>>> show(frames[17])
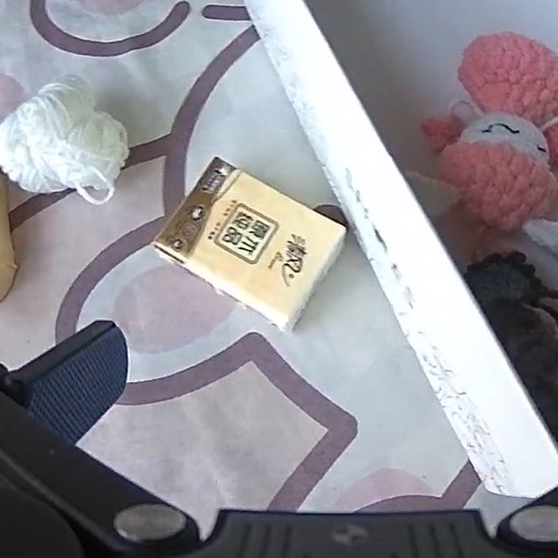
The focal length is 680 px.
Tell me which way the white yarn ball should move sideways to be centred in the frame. right
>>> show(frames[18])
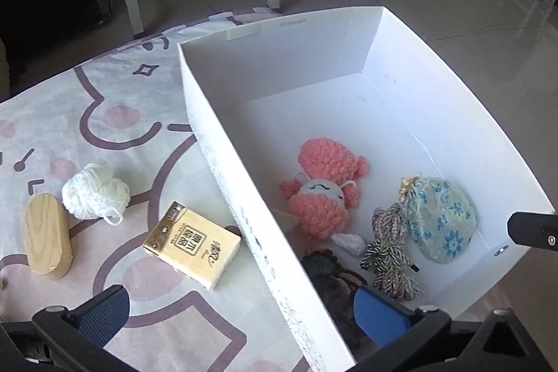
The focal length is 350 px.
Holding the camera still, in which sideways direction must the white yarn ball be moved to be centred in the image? right
